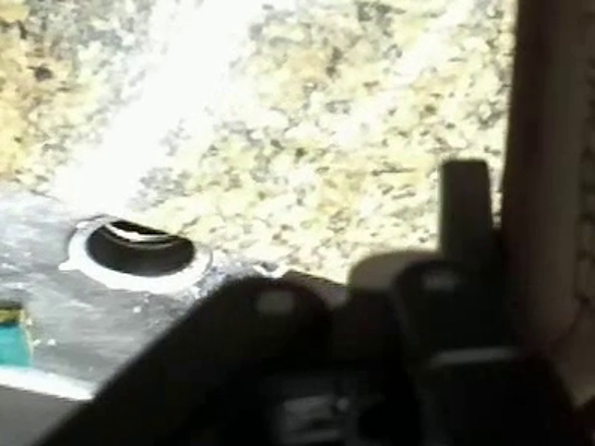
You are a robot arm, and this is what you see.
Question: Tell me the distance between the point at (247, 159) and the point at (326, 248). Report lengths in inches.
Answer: approximately 3.6 inches

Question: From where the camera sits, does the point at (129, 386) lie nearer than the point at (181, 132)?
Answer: yes

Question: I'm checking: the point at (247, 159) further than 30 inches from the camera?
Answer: no

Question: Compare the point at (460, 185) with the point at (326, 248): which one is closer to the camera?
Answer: the point at (460, 185)

